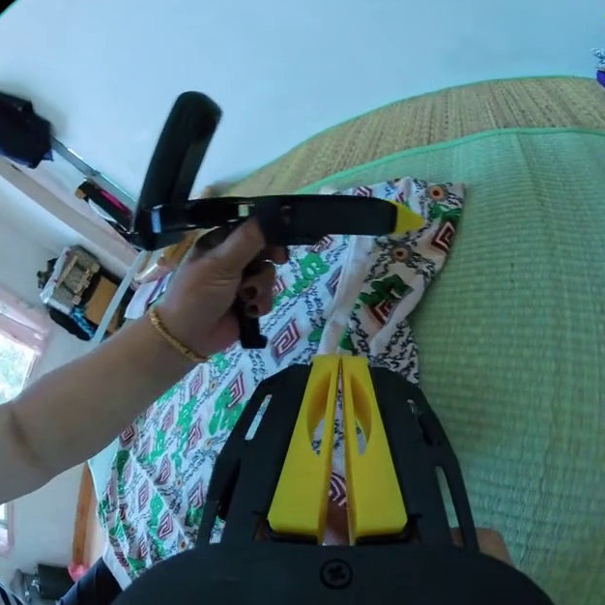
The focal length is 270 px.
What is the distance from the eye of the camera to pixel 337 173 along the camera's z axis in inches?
18.26

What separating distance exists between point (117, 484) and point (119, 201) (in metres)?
1.362

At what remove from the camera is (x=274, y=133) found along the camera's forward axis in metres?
0.748

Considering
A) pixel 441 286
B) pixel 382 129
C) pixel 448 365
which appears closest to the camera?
pixel 448 365

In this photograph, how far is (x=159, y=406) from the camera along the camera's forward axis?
1.431 ft

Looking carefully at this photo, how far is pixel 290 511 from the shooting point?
52mm

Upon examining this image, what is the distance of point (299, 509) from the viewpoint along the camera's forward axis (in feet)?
0.174

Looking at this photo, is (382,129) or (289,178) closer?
(382,129)

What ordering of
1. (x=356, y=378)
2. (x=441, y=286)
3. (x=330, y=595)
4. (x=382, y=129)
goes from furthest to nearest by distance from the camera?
(x=382, y=129) > (x=441, y=286) > (x=356, y=378) > (x=330, y=595)

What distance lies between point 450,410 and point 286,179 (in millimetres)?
607

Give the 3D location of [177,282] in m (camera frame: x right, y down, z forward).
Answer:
(-0.091, -0.017, 0.190)

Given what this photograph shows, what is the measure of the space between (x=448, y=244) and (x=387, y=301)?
0.081 meters

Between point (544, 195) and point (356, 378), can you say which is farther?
point (544, 195)

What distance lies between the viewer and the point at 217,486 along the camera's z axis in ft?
0.199

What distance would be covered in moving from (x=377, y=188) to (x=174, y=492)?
47.3cm

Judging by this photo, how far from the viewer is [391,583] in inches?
1.19

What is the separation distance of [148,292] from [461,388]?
3.472 ft

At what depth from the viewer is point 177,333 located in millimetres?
189

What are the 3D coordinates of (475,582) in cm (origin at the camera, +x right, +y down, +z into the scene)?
(3.3, 5.2, 2.6)

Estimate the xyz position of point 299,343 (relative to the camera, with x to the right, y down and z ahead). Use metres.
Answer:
(-0.004, 0.042, 0.277)

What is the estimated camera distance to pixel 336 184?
440 millimetres

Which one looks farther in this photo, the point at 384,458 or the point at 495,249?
the point at 495,249

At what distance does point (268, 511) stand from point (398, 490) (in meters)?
0.034
